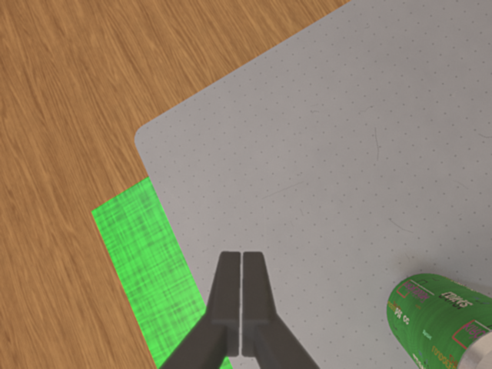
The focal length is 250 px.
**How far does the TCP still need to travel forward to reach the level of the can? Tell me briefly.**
3.3 cm or so.

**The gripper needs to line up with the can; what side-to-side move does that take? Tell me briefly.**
12.5 cm right or so.

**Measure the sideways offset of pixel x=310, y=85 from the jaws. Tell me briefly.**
7.1 cm right, approximately.

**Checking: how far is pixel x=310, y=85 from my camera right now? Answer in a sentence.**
It's about 26.7 cm away.

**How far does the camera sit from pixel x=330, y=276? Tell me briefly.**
Close to 24.8 cm.

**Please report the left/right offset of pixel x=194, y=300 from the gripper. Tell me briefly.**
5.3 cm left, roughly.

